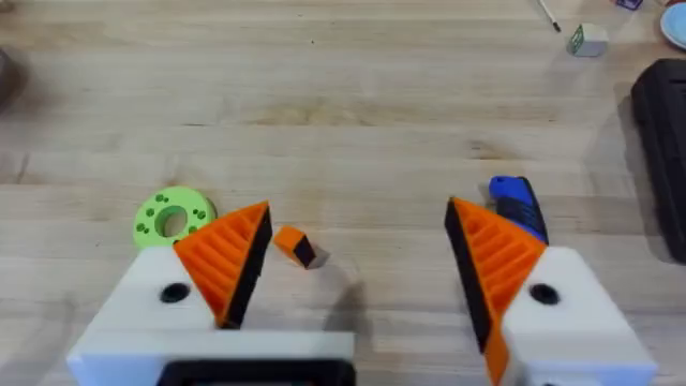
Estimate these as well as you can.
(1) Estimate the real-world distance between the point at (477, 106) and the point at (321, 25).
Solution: Straight-line distance, the point at (477, 106) to the point at (321, 25): 25.5 centimeters.
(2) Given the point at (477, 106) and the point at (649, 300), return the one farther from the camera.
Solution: Ranking the point at (477, 106) and the point at (649, 300) by depth, the farther comes out as the point at (477, 106).
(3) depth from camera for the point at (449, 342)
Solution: The point at (449, 342) sits 39.6 centimeters from the camera.
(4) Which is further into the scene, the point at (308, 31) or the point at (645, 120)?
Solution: Ranking the point at (308, 31) and the point at (645, 120) by depth, the farther comes out as the point at (308, 31).
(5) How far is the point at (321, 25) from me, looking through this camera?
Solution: The camera depth at the point at (321, 25) is 57.4 centimeters.
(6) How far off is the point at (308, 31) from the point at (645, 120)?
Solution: The segment joining the point at (645, 120) and the point at (308, 31) has a length of 44.7 centimeters.
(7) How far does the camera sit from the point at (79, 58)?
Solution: The point at (79, 58) sits 57.3 centimeters from the camera.
